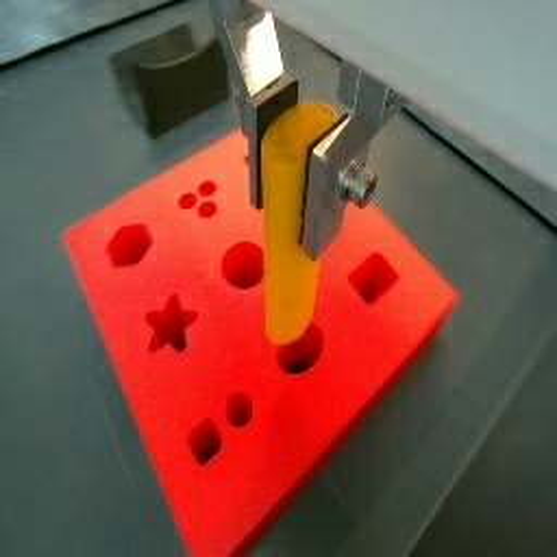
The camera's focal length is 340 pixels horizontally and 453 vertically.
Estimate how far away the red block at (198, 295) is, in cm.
24.4
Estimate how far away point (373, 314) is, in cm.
25.0
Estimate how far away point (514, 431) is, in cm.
24.0
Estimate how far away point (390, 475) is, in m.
0.247
